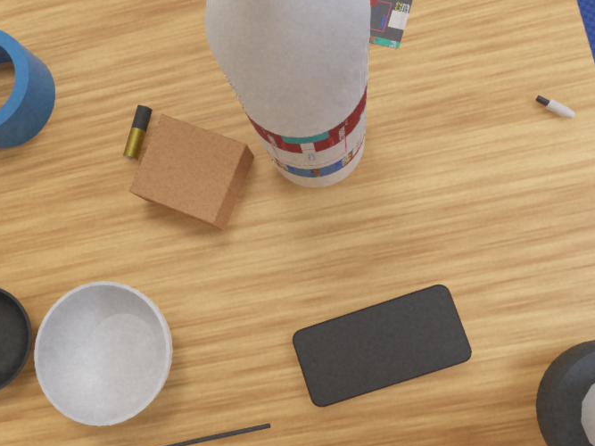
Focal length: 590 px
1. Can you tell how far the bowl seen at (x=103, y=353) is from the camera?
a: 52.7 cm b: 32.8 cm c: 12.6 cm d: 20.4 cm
a
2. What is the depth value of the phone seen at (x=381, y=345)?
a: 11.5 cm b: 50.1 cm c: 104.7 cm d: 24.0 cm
b
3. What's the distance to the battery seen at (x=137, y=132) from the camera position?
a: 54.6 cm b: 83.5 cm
a
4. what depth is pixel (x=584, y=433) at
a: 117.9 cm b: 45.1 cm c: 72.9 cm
b
